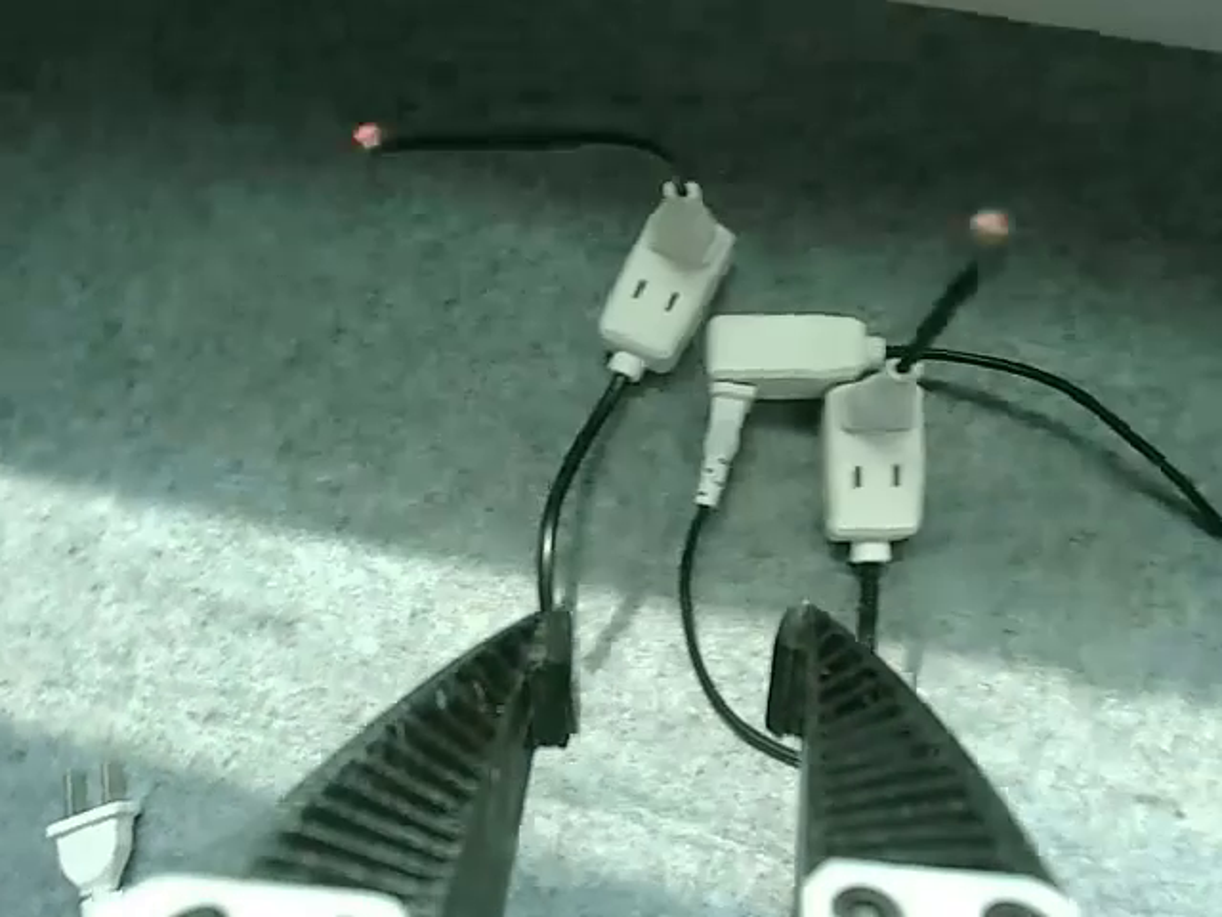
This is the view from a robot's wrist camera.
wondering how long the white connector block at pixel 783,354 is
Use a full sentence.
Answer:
The span of the white connector block at pixel 783,354 along its longest direction is 5.7 cm.
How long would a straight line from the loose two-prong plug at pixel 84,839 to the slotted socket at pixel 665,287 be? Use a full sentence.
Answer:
Going straight from the loose two-prong plug at pixel 84,839 to the slotted socket at pixel 665,287 covers 25.6 cm.
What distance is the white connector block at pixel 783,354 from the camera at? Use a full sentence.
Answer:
Looking through the camera, the white connector block at pixel 783,354 is about 26.4 cm away.
